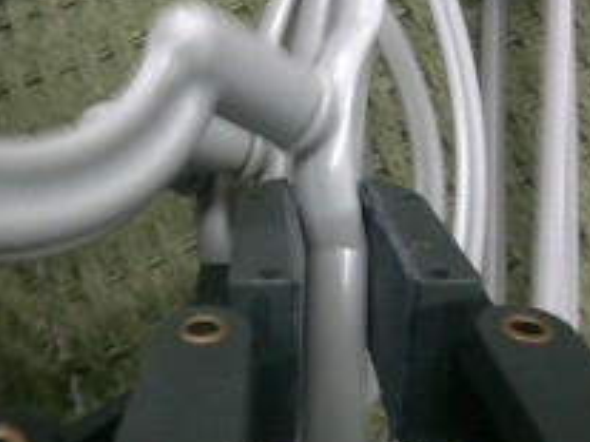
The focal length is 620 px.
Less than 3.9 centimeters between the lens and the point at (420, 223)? No.
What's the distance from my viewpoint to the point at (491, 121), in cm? It's 21.4 centimeters away.
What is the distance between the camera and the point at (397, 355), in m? About 0.082 meters from the camera.
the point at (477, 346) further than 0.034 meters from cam Yes.
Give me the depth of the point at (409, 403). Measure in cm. The point at (409, 403) sits about 8.1 centimeters away.
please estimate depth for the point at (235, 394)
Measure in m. 0.062 meters or so.
